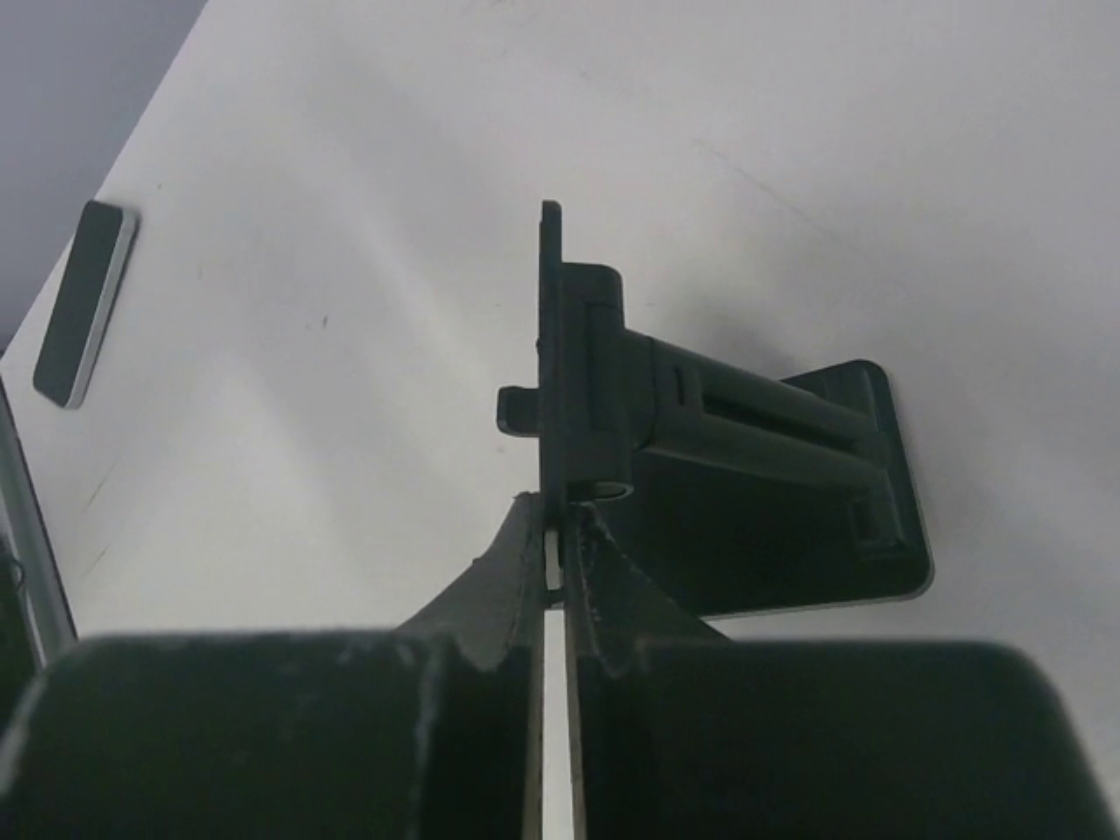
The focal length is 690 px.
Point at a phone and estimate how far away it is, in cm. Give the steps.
Position in the image: (107, 228)
Endpoints: (54, 400), (113, 204)
Size in the image = √((113 − 54)² + (400 − 204)²) = 205 px
Actual size ≈ 14.5 cm
Depth = focal length × actual size ÷ size in the image = 690 × 14.5 ÷ 205 = 48.8 cm
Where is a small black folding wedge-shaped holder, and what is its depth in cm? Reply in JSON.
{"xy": [760, 494], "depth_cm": 21.4}
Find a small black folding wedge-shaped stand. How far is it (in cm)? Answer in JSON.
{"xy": [709, 489], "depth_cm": 22.3}
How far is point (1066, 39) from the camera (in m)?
0.200
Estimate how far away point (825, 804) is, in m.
0.029
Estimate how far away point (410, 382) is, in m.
0.313
